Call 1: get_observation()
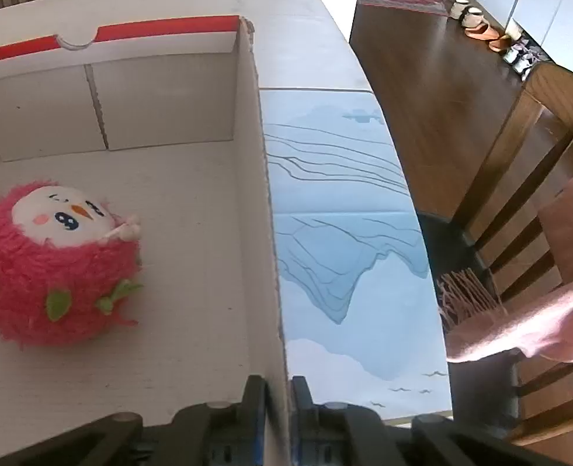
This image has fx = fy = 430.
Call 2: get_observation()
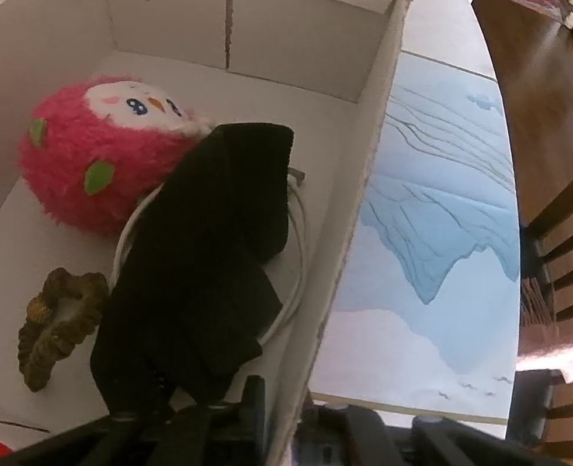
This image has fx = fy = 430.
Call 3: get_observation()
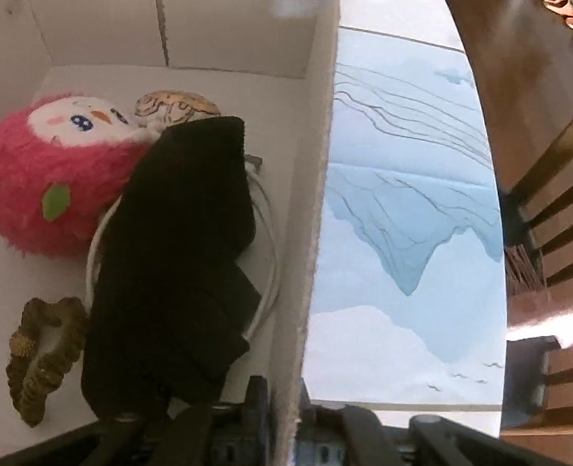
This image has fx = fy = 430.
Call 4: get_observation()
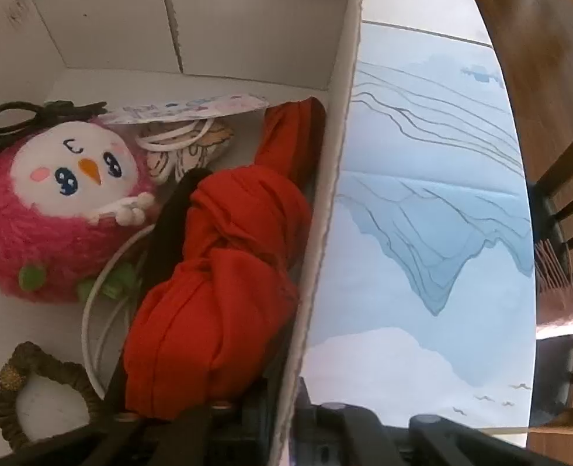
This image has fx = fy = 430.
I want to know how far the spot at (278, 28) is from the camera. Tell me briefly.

Estimated at 9.2 in.

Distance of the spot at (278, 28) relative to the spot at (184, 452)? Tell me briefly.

9.0 in

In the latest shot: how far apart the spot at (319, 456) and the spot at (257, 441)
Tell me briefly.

About 0.6 in, straight-line.

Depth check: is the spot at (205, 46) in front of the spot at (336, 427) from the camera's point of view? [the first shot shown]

nope

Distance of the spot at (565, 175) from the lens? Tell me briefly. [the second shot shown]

Around 61.3 in.

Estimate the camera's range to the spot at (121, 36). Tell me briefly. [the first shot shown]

I'd estimate 9.8 in.

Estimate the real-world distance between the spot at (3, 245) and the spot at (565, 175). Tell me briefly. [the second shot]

Best guess: 75.6 in.

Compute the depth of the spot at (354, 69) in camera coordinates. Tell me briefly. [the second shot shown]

It's 12.2 in away.

